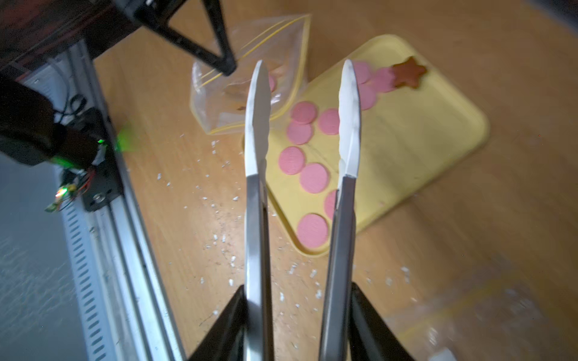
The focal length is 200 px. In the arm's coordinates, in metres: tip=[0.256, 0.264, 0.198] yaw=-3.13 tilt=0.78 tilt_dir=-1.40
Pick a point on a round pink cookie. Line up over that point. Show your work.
Round pink cookie: at (312, 227)
Spot straight below the gripper: (314, 262)
Error right in the image ~ -0.003 m
Error up in the image ~ 0.043 m
Image right, in the arm's axes = (cos(yaw), sin(yaw)) = (cos(-3.13), sin(-3.13)) = (-1.000, -0.012)
Image up, in the arm's axes = (-sin(yaw), cos(yaw)) = (0.012, -1.000)
Move = error right * image right + error up * image up = -0.003 * (-1.000, -0.012) + 0.043 * (0.012, -1.000) = (0.004, -0.043) m
Target = tip + move = (0.256, 0.264) + (0.004, -0.043) = (0.260, 0.221) m
Distance to move = sqrt(0.004**2 + (-0.043)**2) = 0.043 m
Lined up already (within 0.02 m)? 0.043 >= 0.02, so no
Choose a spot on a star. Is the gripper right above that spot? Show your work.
Star: at (408, 72)
Spot straight below the gripper: (314, 262)
Error right in the image ~ 0.147 m
Error up in the image ~ 0.255 m
Image right, in the arm's axes = (cos(yaw), sin(yaw)) = (cos(-3.13), sin(-3.13)) = (-1.000, -0.012)
Image up, in the arm's axes = (-sin(yaw), cos(yaw)) = (0.012, -1.000)
Move = error right * image right + error up * image up = 0.147 * (-1.000, -0.012) + 0.255 * (0.012, -1.000) = (-0.144, -0.257) m
Target = tip + move = (0.256, 0.264) + (-0.144, -0.257) = (0.112, 0.007) m
Distance to move = sqrt((-0.144)**2 + (-0.257)**2) = 0.295 m
Lined up (within 0.02 m)? 0.295 >= 0.02, so no
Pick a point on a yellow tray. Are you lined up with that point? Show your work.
Yellow tray: at (424, 127)
Spot straight below the gripper: (314, 262)
Error right in the image ~ 0.162 m
Error up in the image ~ 0.175 m
Image right, in the arm's axes = (cos(yaw), sin(yaw)) = (cos(-3.13), sin(-3.13)) = (-1.000, -0.012)
Image up, in the arm's axes = (-sin(yaw), cos(yaw)) = (0.012, -1.000)
Move = error right * image right + error up * image up = 0.162 * (-1.000, -0.012) + 0.175 * (0.012, -1.000) = (-0.160, -0.177) m
Target = tip + move = (0.256, 0.264) + (-0.160, -0.177) = (0.096, 0.087) m
Distance to move = sqrt((-0.160)**2 + (-0.177)**2) = 0.239 m
Lined up (within 0.02 m)? 0.239 >= 0.02, so no
